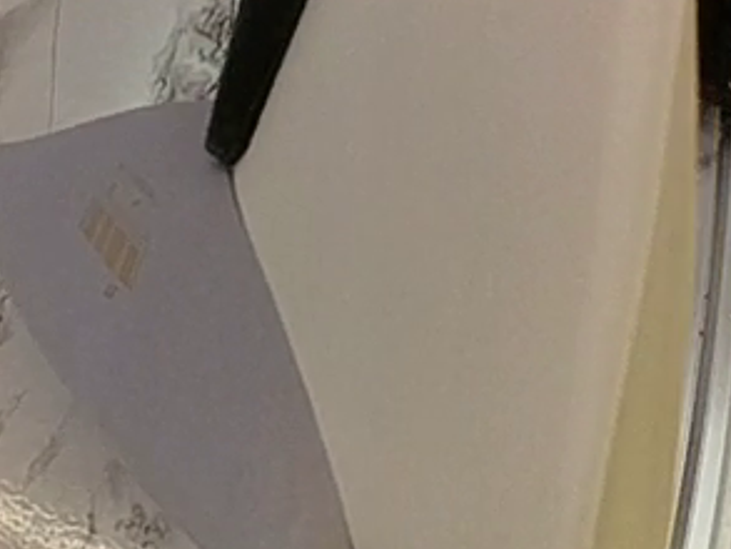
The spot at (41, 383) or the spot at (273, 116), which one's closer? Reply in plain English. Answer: Between the spot at (273, 116) and the spot at (41, 383), the one more in the foreground is the spot at (273, 116).
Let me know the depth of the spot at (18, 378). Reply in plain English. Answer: The depth of the spot at (18, 378) is 284 mm.
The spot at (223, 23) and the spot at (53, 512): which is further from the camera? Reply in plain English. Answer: Of the spot at (223, 23) and the spot at (53, 512), the one with the larger depth is the spot at (223, 23).
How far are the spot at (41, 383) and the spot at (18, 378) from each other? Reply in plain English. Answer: The estimated distance from the spot at (18, 378) to the spot at (41, 383) is 9 mm.
